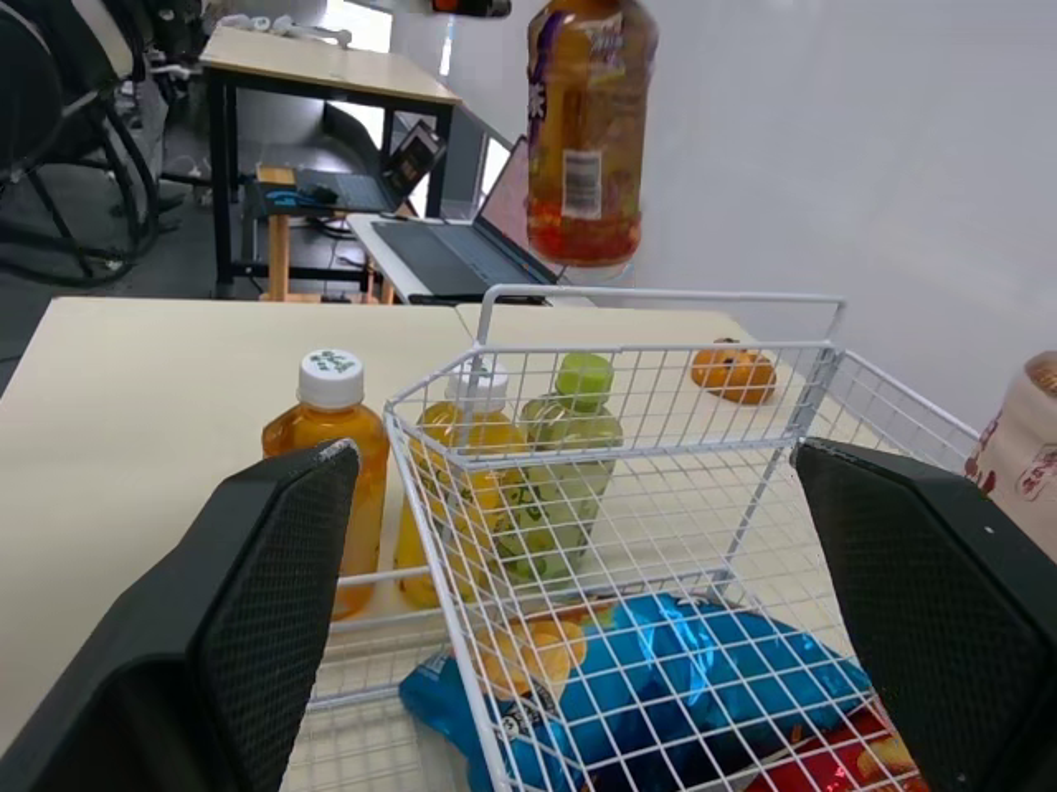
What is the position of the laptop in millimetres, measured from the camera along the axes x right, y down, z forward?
(-116, -249, 1107)
